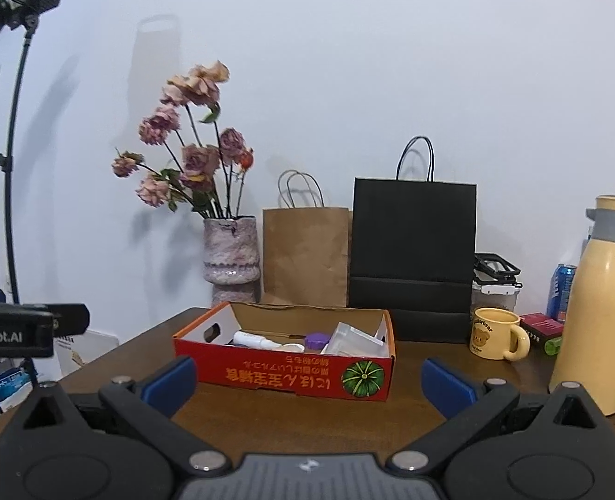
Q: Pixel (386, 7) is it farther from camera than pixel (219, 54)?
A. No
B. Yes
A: A. No
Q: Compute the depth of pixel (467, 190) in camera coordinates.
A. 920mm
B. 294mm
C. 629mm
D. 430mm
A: C. 629mm
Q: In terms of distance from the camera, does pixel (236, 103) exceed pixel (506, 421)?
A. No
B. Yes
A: B. Yes
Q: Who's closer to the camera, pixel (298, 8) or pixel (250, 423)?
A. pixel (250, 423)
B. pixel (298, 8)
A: A. pixel (250, 423)
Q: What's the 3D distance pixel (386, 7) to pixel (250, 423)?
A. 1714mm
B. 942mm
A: B. 942mm
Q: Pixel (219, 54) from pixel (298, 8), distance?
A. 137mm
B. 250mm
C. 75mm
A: B. 250mm
